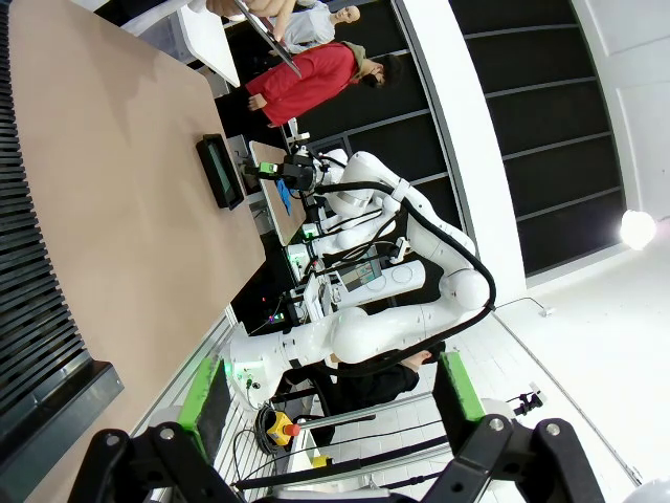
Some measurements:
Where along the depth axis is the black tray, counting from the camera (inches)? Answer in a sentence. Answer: The estimated depth of the black tray from the camera is 35.0 inches.
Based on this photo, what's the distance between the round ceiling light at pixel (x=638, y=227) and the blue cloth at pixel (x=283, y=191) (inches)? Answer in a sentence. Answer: Taking depth into account, the round ceiling light at pixel (x=638, y=227) and the blue cloth at pixel (x=283, y=191) are 106.4 inches apart.
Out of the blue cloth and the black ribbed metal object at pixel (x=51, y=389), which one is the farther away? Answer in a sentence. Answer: Of the blue cloth and the black ribbed metal object at pixel (x=51, y=389), the camera is farther from the blue cloth.
